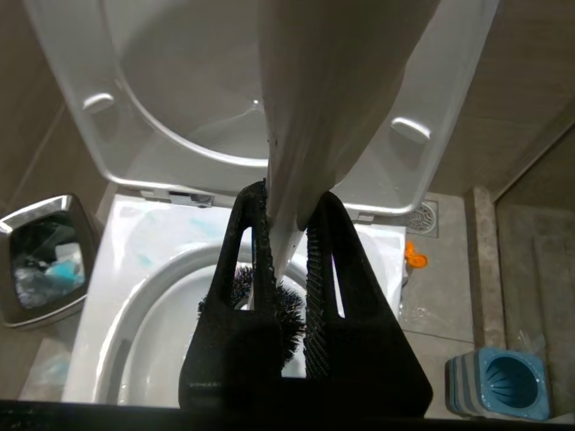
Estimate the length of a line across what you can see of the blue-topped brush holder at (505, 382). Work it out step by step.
True span ≈ 17.6 cm
Edge pixels: (445, 379), (546, 385)
Apparent span = √((546 − 445)² + (385 − 379)²) = 101 px
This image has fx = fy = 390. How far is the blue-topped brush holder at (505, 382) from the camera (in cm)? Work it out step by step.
Distance from the camera = focal length × true span / apparent span = 390 × 17.6 / 101 = 68.0 cm
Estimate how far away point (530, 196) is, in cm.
89.9
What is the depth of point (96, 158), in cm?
48.9
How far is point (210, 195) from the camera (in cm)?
52.2
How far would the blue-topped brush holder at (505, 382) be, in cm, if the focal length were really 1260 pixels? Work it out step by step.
Distance from the camera = focal length × true span / apparent span = 1260 × 17.6 / 101 = 219.6 cm
